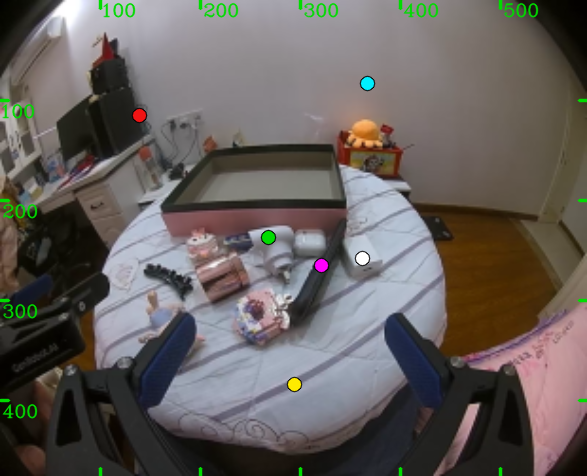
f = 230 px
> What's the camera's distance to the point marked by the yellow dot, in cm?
approx. 17.7 cm
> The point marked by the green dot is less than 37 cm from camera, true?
yep
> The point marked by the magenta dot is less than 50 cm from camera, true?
yep
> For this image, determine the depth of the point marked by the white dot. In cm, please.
approx. 25.9 cm
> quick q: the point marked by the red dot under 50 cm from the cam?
nope
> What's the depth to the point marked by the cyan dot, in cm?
approx. 93.7 cm
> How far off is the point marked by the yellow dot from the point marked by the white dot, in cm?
approx. 16.0 cm
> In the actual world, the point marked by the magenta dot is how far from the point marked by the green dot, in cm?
approx. 7.2 cm
